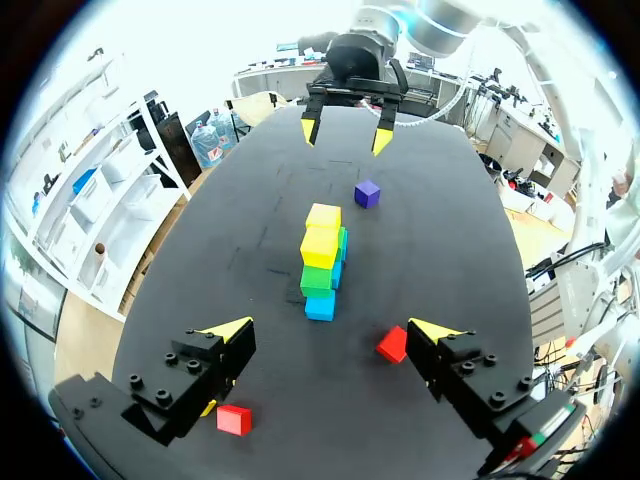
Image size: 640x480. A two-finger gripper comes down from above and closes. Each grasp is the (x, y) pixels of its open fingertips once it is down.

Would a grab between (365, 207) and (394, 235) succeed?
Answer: No

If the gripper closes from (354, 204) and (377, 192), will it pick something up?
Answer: Yes

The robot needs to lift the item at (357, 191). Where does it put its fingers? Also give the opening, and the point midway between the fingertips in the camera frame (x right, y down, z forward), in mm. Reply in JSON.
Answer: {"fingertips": [[357, 209], [384, 195]], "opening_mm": 62, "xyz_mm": [69, -71, 341]}

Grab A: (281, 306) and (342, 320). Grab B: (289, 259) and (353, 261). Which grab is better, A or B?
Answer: B

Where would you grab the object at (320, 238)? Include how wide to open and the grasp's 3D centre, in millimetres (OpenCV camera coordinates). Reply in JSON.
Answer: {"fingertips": [[295, 258], [347, 262]], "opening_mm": 56, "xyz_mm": [-9, 17, 223]}

